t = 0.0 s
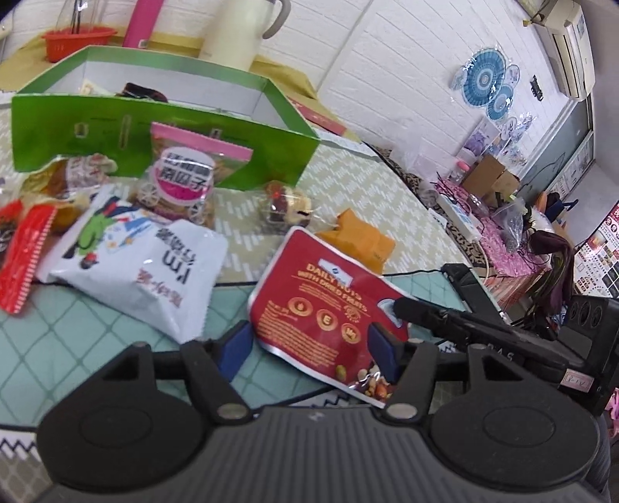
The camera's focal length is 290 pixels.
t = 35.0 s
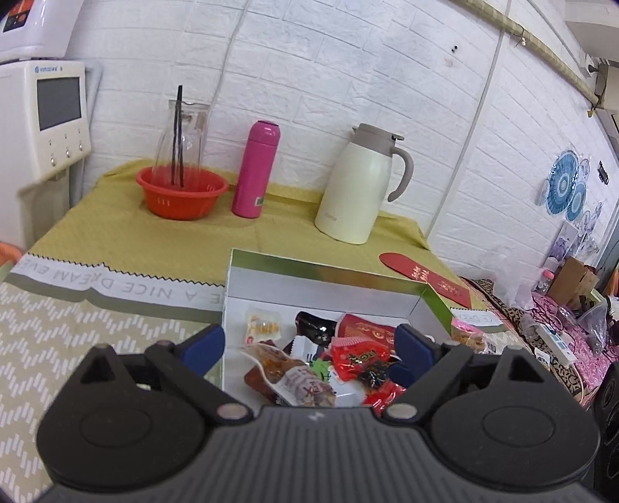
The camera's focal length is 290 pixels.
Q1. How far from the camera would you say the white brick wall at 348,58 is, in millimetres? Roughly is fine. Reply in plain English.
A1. Around 539mm.

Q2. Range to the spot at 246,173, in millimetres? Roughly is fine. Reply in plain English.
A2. The spot at 246,173 sits about 545mm away.

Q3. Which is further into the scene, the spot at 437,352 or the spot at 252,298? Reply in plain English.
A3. The spot at 252,298, by depth.

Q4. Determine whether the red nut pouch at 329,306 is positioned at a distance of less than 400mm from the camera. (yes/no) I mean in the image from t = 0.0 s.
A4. Yes

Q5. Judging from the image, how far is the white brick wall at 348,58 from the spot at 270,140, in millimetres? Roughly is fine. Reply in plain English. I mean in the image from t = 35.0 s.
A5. Best guess: 277mm.

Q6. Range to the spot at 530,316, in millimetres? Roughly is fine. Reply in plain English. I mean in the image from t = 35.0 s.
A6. Maybe 752mm.

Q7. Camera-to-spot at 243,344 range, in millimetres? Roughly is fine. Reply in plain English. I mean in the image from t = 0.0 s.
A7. It's about 125mm away.

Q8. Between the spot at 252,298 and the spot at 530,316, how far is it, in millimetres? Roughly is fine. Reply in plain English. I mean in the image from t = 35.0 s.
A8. Roughly 891mm in a straight line.

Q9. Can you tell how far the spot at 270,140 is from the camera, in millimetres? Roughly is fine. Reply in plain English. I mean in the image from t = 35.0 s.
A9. 522mm, roughly.

